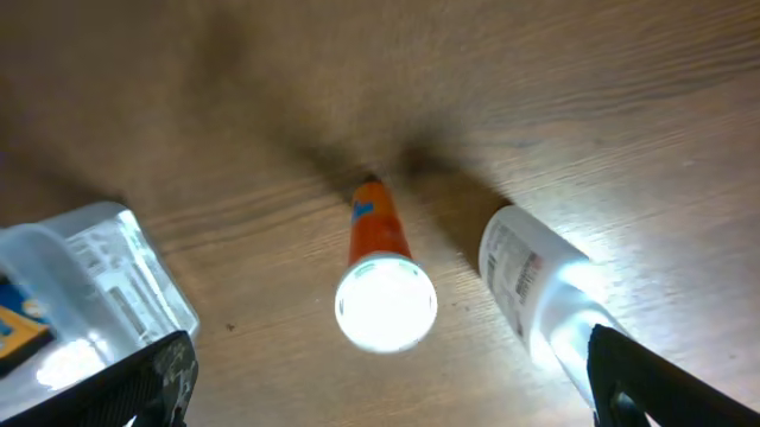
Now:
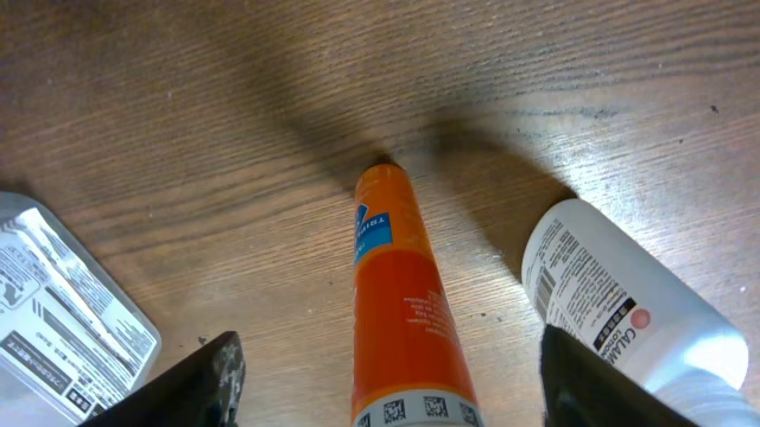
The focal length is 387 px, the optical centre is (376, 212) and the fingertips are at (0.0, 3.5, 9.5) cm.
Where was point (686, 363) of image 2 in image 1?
[559, 280]
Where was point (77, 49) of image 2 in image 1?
[175, 106]
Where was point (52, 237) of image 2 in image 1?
[137, 232]
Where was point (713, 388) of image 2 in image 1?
[575, 295]
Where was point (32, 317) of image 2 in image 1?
[125, 280]
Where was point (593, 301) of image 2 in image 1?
[515, 264]
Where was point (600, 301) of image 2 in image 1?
[518, 262]
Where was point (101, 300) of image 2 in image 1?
[163, 282]
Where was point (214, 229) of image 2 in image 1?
[248, 231]
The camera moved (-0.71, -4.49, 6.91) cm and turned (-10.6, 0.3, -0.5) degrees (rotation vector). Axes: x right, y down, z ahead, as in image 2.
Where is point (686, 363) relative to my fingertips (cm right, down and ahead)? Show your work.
In image 1: (559, 280)
Lens distortion: small
Corrected for the turn = (559, 280) rotated by (10.6, -0.3, 0.5) degrees = (553, 209)
Parallax in y = 209 - 363 = -154 px
Pixels from centre = 209 - 212 = -3 px
Depth = (focal length * move down - pixels from centre * move ahead) / parallax = (387 * (-4.49) - (-3) * 6.91) / (-154) = (-1737.63 - (-20.73)) / (-154) = -1716.9 / (-154) = 11.1 cm
Right of the camera ≈ 9.0 cm
Down from the camera ≈ 4.5 cm
Offset = (right, down, depth) - fingertips = (9.0, 4.5, 11.1) - (0.0, 3.5, 9.5) = (9.0, 1.0, 1.6) cm
Between the fingers? no
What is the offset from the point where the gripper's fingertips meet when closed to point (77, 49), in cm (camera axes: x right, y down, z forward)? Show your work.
In image 1: (175, 106)
Lens distortion: small
Corrected for the turn = (175, 106) rotated by (10.6, -0.3, 0.5) degrees = (159, 22)
Parallax in x = 159 - 77 = 82 px
Pixels from centre = 159 - 376 = -217 px
Depth = (focal length * move right - pixels from centre * move ahead) / parallax = (387 * (-0.71) - (-217) * 6.91) / 82 = (-274.77 - (-1499.47)) / 82 = 1224.7 / 82 = 14.9 cm
Right of the camera ≈ -11.7 cm
Down from the camera ≈ -6.4 cm
Offset = (right, down, depth) - fingertips = (-11.7, -6.4, 14.9) - (0.0, 3.5, 9.5) = (-11.7, -9.9, 5.4) cm
Between the fingers? no
